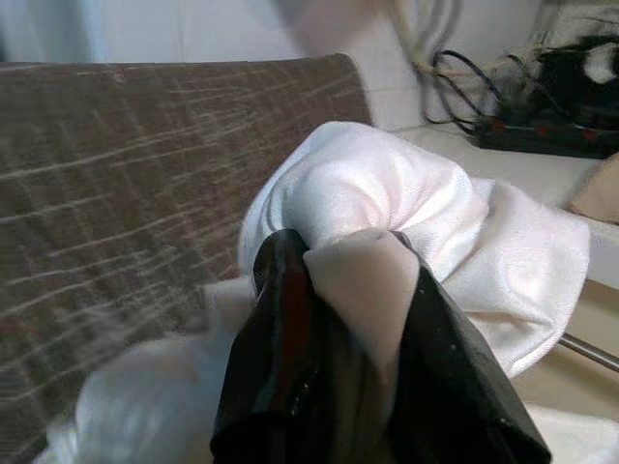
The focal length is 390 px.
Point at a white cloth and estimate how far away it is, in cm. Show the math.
Location: (508, 255)
Endpoints: (267, 183), (575, 304)
Span in pixels = √((575 − 267)² + (304 − 183)²) = 331 px
Physical span ≈ 8.6 cm
Depth = focal length × physical span ÷ span in pixels = 390 × 8.6 ÷ 331 = 10.1 cm
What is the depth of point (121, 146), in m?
0.21
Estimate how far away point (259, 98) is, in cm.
26.3
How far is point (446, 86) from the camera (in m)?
0.49
